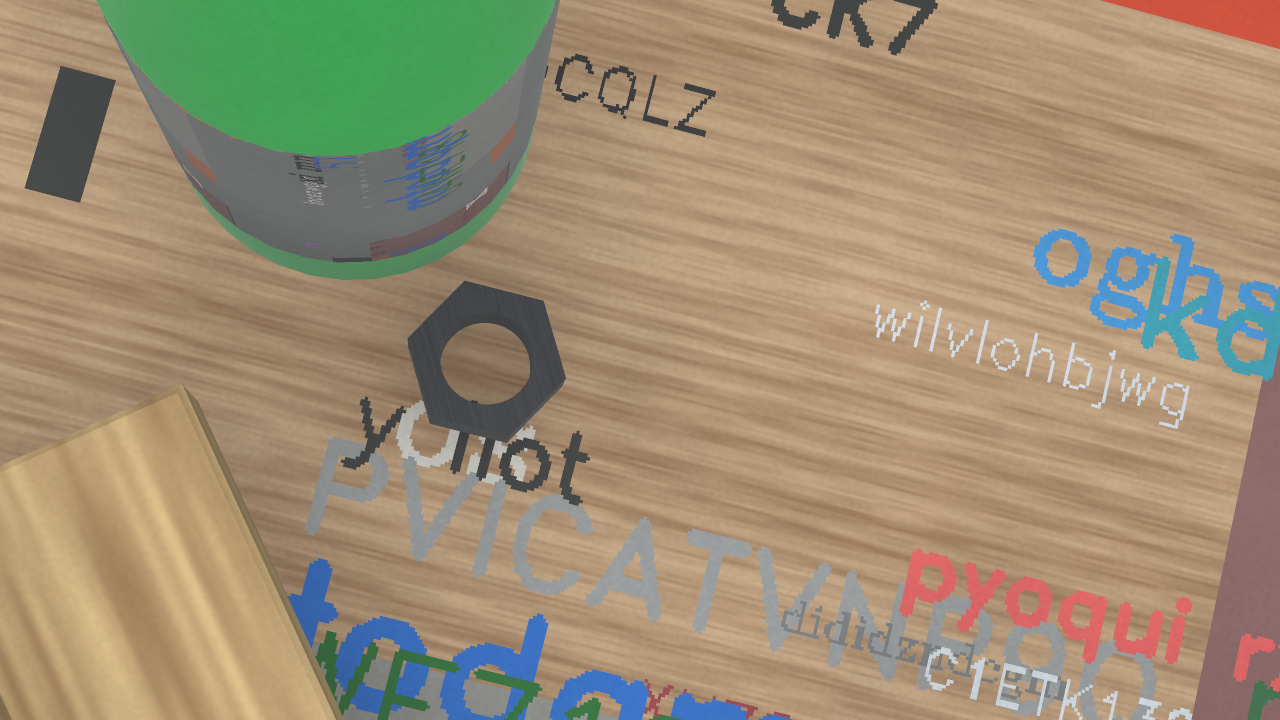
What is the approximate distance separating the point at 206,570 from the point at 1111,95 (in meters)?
0.15

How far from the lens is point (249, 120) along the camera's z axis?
22.6 centimetres

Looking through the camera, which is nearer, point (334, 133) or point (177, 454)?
point (334, 133)

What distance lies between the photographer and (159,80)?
230 millimetres

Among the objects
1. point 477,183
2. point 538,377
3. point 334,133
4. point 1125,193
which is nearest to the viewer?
point 334,133

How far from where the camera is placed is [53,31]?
31.7 centimetres

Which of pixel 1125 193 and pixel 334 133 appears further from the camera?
pixel 1125 193

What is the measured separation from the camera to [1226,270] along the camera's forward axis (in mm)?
328

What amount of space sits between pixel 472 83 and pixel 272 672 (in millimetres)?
95

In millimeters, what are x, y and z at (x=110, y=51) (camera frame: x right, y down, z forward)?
(-75, -43, 317)

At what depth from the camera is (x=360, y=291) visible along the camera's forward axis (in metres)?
0.32

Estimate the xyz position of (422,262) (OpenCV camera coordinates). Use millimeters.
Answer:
(-30, -14, 314)

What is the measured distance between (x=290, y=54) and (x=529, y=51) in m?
0.03

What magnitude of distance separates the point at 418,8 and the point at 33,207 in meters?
0.12

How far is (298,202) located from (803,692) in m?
0.10

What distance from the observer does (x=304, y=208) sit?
0.27m

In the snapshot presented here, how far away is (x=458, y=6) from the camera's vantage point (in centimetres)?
21.7

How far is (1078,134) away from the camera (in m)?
0.33

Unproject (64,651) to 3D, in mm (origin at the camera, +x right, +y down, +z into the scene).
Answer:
(-73, 37, 285)

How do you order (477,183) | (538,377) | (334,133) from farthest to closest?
(538,377) → (477,183) → (334,133)

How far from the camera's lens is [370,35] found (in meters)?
0.21

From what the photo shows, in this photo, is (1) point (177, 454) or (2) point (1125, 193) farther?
(2) point (1125, 193)

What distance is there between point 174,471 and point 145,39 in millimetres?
82
